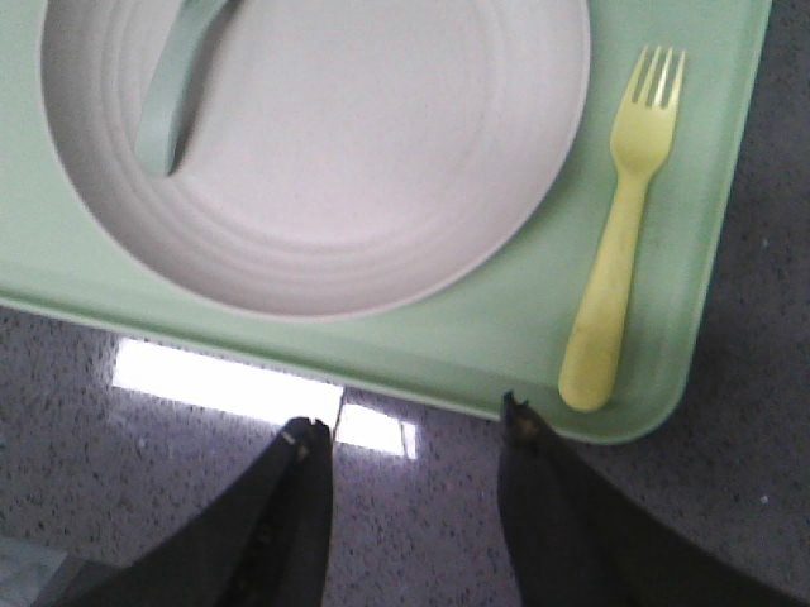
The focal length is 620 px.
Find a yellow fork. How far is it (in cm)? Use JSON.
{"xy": [648, 110], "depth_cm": 27.3}
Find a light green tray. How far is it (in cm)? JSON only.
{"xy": [485, 338], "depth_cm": 27.6}
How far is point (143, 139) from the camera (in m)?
0.28
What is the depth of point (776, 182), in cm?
27.3
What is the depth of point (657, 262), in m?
0.27
